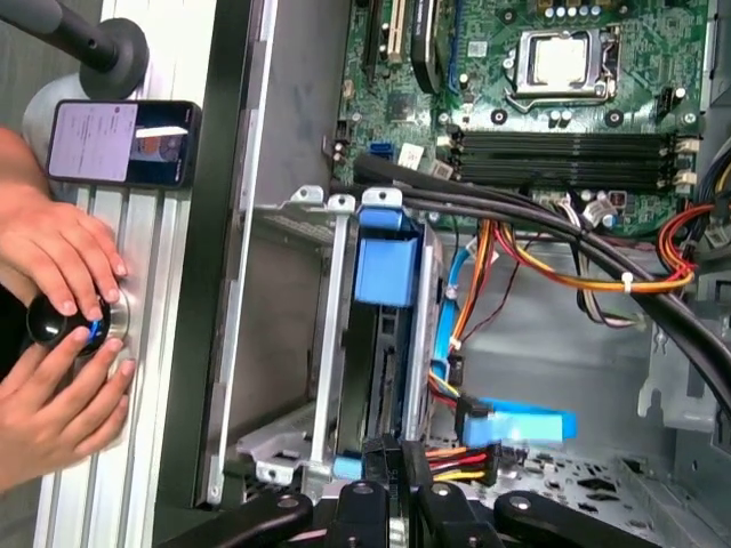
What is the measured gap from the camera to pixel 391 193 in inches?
7.46

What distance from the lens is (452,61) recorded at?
12.68 inches

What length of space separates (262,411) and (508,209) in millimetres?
182

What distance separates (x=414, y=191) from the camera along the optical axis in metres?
0.259

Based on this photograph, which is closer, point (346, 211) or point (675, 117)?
point (346, 211)

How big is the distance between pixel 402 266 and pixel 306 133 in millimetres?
160

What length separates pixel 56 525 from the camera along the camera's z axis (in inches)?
16.18

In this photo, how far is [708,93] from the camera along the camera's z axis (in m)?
0.295

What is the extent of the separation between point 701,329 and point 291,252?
0.744 feet

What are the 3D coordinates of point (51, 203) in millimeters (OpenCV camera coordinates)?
(-292, -71, 416)

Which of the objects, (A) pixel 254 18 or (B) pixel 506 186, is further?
(B) pixel 506 186

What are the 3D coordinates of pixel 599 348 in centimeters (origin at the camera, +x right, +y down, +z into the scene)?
(16.1, 4.8, 30.9)

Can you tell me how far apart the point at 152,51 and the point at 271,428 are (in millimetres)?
380

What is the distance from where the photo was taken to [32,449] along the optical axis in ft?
1.226

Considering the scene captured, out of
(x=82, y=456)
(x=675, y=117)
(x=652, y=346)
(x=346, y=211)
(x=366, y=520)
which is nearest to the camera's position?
(x=366, y=520)

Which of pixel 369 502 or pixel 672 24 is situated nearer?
pixel 369 502

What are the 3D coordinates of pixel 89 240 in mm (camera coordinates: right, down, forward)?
(-243, -35, 394)

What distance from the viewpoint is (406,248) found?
188 mm

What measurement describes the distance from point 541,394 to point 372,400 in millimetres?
176

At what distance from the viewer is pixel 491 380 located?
1.066 feet

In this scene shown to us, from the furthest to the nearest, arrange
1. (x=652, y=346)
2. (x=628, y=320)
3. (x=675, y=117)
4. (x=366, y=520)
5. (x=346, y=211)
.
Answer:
(x=675, y=117), (x=628, y=320), (x=652, y=346), (x=346, y=211), (x=366, y=520)

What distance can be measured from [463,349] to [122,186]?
0.342 m

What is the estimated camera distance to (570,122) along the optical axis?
1.007 ft
